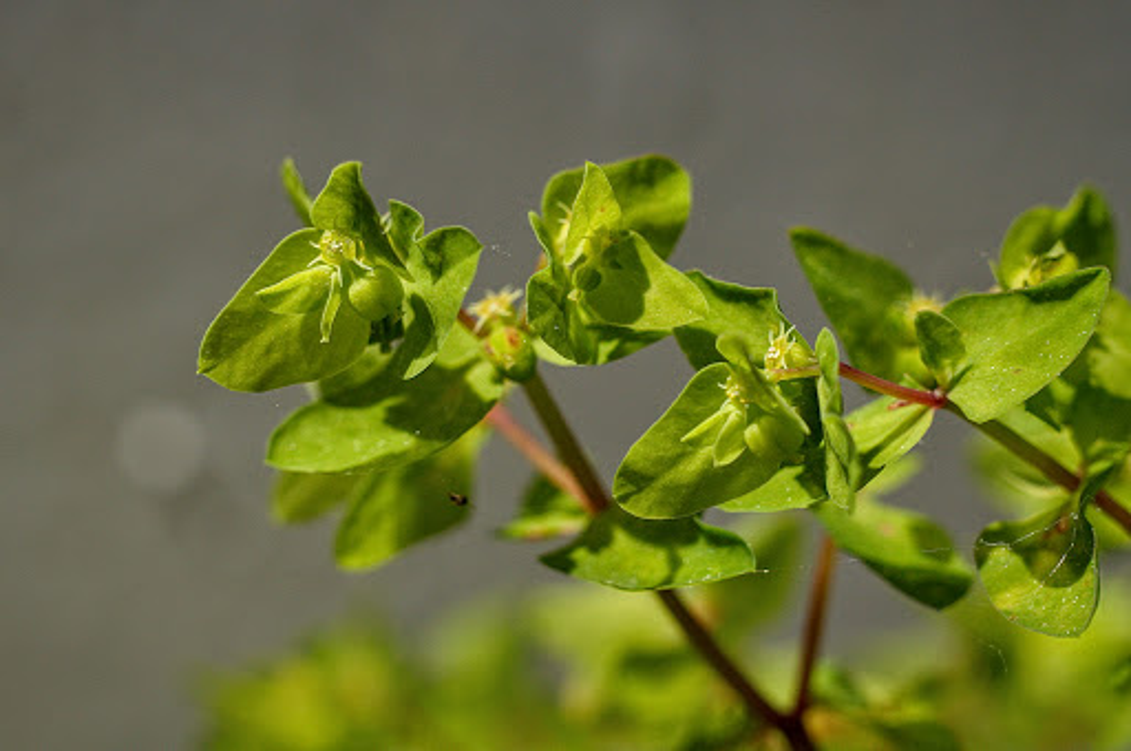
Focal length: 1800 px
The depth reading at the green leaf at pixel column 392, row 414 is 10.1 cm.
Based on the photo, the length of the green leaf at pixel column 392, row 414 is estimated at 1.4 cm.
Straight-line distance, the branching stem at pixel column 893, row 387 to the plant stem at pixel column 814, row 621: 3.2 cm.
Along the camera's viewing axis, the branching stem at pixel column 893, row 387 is 9.6 cm out.
